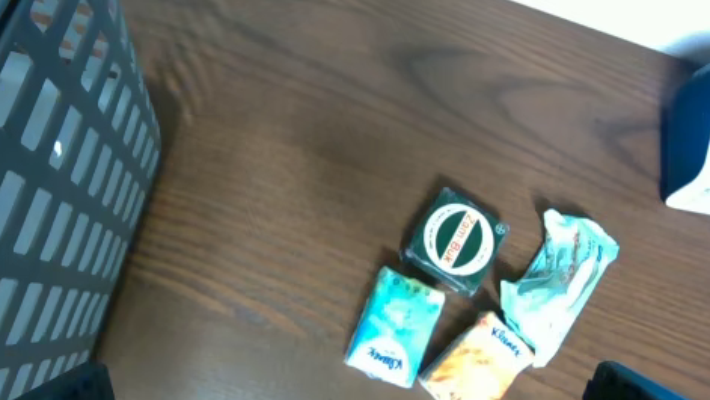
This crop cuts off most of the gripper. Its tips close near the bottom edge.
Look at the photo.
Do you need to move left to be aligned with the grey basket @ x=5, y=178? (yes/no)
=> Yes.
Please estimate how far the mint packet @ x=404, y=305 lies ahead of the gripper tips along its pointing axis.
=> Close to 22.2 centimetres.
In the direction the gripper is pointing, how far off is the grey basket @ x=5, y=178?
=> About 8.4 centimetres, forward only.
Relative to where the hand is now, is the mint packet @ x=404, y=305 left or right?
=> Right, as far as I can tell.
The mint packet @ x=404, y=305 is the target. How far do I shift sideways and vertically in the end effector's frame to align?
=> Move the gripper 4.3 centimetres right and 14.2 centimetres down.
